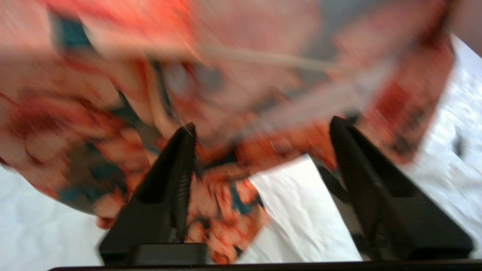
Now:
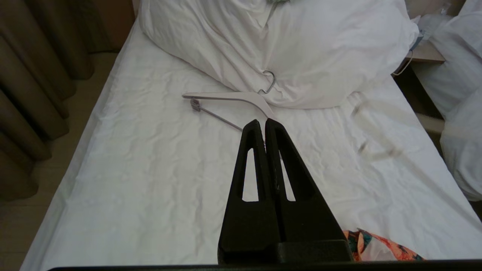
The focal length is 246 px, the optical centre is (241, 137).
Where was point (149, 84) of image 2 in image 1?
out of view
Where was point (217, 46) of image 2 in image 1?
out of view
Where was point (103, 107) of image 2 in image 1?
out of view
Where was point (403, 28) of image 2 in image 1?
out of view
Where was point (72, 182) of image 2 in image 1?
out of view
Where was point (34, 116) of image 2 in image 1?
out of view
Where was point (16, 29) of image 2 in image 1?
out of view
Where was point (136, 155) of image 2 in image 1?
out of view
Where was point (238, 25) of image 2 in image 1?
out of view
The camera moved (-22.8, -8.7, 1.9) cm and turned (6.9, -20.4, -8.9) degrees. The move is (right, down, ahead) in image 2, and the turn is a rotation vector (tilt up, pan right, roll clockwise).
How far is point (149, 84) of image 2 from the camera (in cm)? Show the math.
Match in image 1: out of view, so can't triangulate
Depth by eye ≈ 87.7 cm
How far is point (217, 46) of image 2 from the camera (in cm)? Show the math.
Match in image 1: out of view, so can't triangulate
Depth by eye ≈ 85.8 cm
